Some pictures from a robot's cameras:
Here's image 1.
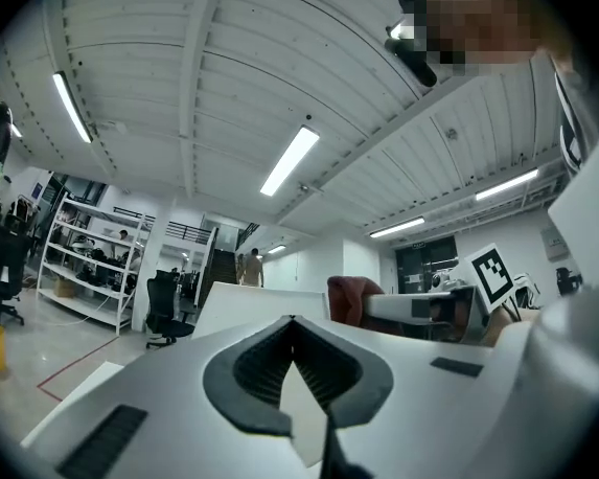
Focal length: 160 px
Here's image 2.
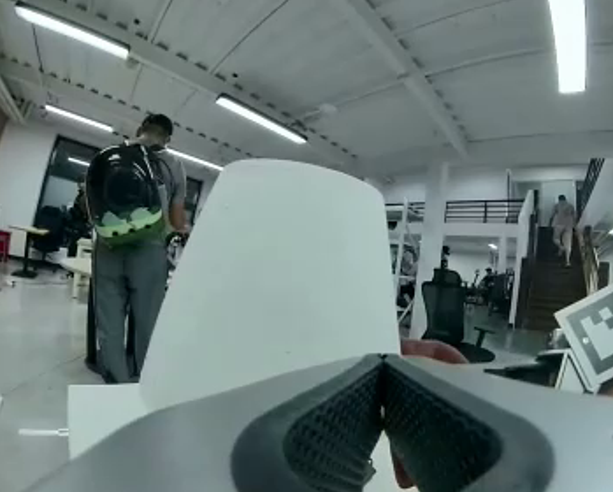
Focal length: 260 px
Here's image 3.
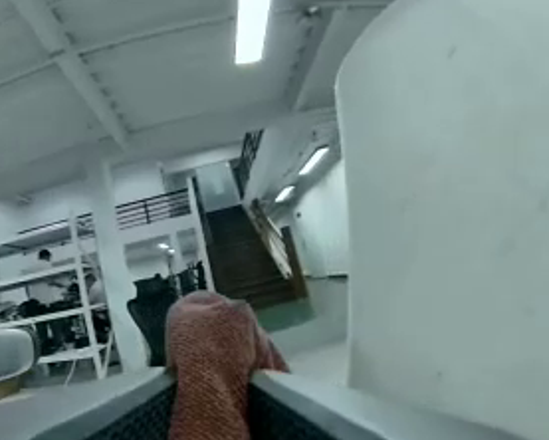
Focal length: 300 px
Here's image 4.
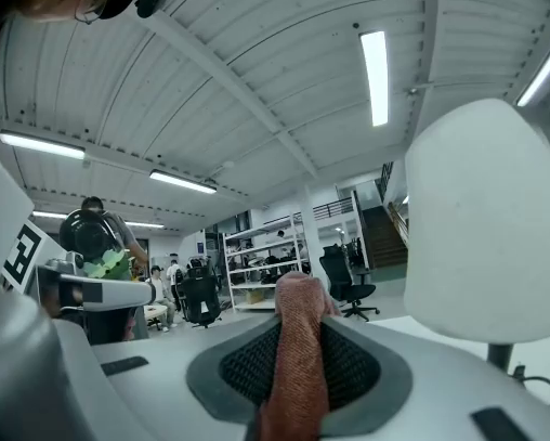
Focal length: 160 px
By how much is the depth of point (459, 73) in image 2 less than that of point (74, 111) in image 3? 0.59 meters.
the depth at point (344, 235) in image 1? 3.49 meters.
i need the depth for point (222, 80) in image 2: 2.85 meters.
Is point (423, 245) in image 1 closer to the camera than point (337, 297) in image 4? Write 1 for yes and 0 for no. 0
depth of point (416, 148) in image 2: 3.44 meters.
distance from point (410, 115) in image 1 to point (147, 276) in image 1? 4.32 meters.
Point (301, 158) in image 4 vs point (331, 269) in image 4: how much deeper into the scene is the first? 0.53 meters.
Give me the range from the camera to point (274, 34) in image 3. 2.39 meters.
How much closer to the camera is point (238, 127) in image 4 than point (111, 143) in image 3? 0.87 meters.
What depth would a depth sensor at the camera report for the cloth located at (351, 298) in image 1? 0.16 meters.
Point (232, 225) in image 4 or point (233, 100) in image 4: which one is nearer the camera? Point (233, 100) in image 4.
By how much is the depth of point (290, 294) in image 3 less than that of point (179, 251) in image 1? 0.92 meters.
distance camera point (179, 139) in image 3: 3.24 meters.
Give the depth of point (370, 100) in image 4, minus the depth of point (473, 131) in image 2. -1.27 meters.
